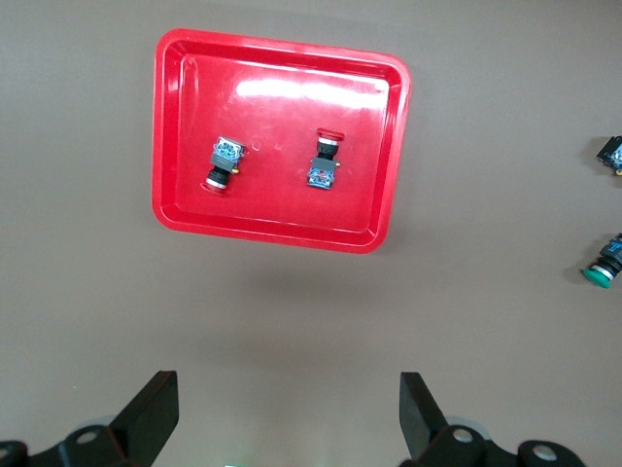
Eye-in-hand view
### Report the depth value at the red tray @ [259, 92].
I'd say 0.515 metres.

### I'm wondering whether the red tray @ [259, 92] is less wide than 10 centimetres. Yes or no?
no

